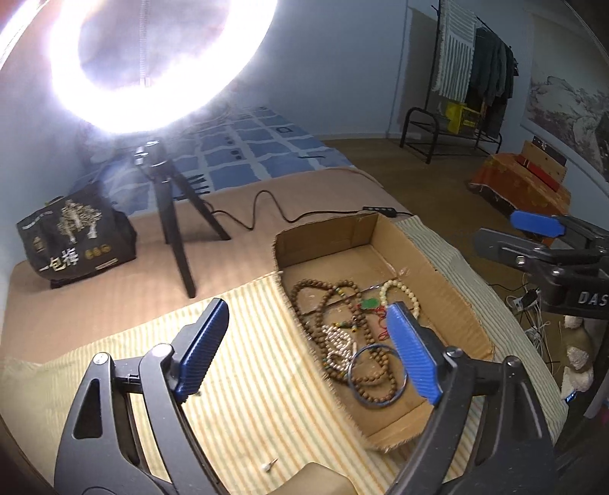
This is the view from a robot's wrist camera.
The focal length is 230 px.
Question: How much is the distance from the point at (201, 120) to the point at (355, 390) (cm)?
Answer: about 105.3 cm

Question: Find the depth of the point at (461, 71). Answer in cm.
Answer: about 119.1 cm

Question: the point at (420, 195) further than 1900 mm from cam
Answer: no

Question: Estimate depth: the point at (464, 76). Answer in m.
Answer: about 1.233 m

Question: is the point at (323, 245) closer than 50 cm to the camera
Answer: yes

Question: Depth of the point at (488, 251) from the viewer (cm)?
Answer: about 11.0 cm

